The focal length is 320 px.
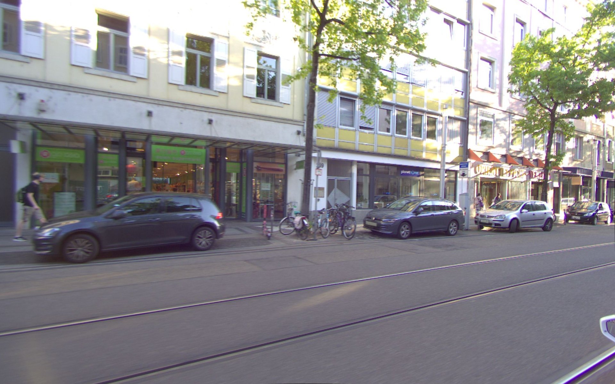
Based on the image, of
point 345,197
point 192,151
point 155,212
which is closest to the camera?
point 155,212

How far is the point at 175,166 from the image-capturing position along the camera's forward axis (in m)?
32.4

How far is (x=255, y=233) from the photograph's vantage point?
10.6 meters

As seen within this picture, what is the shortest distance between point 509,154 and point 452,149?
707 centimetres

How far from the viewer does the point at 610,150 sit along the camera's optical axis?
3479cm

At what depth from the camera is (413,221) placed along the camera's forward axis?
38.4 feet

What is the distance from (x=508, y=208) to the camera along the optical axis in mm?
14813

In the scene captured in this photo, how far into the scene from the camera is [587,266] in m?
6.89

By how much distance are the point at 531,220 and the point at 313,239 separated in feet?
38.5

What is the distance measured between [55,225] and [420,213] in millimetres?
10875

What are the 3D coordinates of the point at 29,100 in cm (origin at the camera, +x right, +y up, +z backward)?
(-890, 288, -1003)

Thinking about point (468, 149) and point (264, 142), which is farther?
point (468, 149)

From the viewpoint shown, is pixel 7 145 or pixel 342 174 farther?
pixel 342 174

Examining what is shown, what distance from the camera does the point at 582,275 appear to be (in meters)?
5.94

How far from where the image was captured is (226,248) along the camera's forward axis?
331 inches

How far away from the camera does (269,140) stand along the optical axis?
46.7 ft

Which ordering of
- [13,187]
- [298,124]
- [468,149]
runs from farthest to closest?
[468,149]
[298,124]
[13,187]

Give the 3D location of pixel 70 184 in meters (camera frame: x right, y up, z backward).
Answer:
(-10.93, 0.42, -14.42)

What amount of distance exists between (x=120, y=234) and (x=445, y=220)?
36.7 ft

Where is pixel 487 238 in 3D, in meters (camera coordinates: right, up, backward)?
(6.28, -1.49, -11.17)

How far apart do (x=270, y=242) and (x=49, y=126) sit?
324 inches

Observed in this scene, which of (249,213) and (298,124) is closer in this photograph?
(249,213)

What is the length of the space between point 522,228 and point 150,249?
15870 mm
